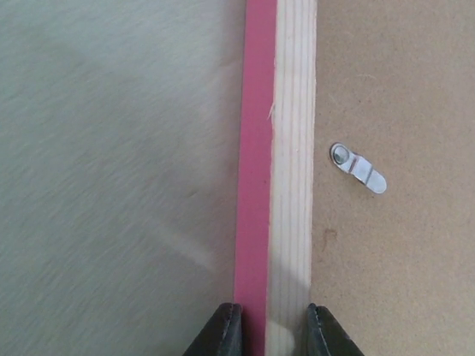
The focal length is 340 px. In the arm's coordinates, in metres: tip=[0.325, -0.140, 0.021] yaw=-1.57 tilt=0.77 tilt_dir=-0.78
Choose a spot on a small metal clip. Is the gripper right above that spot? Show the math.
Small metal clip: pixel (351, 163)
Where the gripper would land: (274, 324)
Error right in the picture ≈ 0.039 m
Error up in the picture ≈ 0.052 m
Picture right, in the arm's axes = (cos(yaw), sin(yaw)) = (cos(-1.57), sin(-1.57)) = (0.001, -1.000)
Picture up, in the arm's axes = (-sin(yaw), cos(yaw)) = (1.000, 0.001)
Move = error right · picture right + error up · picture up = 0.039 · (0.001, -1.000) + 0.052 · (1.000, 0.001) = (0.052, -0.039) m
Target = tip + move = (0.325, -0.140) + (0.052, -0.039) = (0.377, -0.179) m
Length of the move = √(0.052² + (-0.039)²) = 0.065 m
Lined up (within 0.02 m)? 0.065 ≥ 0.02, so no
